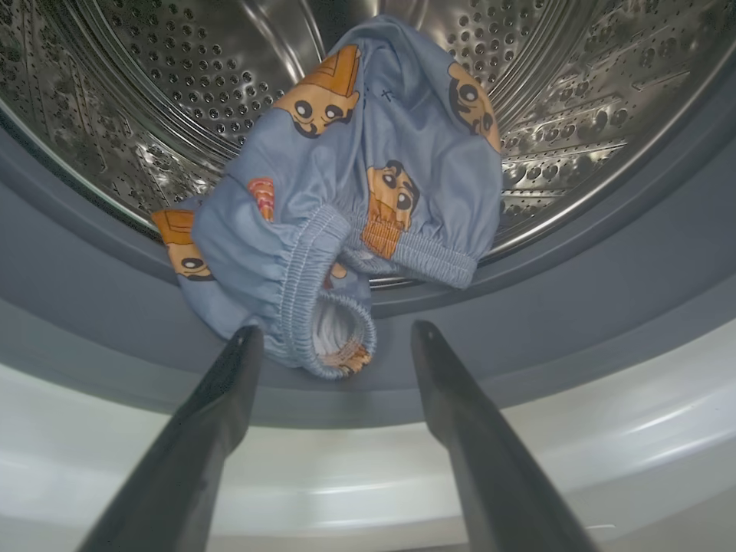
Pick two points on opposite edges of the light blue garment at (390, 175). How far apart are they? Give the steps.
Actual size ≈ 16.0 cm
Opposite edges: (244, 317), (481, 88)
Apparent size = √((481 - 244)² + (317 - 88)²) = 330 px
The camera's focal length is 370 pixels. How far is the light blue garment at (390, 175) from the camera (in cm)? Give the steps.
Depth = focal length · actual size / apparent size = 370 · 16.0 / 330 = 17.9 cm
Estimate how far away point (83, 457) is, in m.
0.153
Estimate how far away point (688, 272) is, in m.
0.134
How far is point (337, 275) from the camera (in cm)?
16.9
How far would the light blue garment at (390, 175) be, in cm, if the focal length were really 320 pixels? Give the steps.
Depth = focal length · actual size / apparent size = 320 · 16.0 / 330 = 15.5 cm
